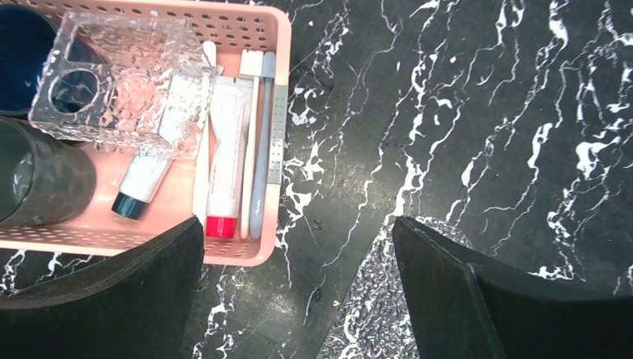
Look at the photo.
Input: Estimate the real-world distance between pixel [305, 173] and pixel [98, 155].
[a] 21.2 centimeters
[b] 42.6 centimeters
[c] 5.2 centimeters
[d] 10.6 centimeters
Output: [a]
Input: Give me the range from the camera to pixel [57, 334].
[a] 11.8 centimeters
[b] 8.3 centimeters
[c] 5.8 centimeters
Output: [c]
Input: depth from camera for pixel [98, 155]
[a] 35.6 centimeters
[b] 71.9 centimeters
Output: [a]
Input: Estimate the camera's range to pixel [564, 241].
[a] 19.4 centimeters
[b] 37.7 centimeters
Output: [b]
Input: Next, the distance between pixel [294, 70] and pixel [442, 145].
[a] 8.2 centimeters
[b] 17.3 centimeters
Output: [b]
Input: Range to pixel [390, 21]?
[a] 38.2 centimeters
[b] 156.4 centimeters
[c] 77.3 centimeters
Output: [a]
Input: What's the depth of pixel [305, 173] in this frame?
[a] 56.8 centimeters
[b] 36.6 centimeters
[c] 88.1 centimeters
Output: [b]
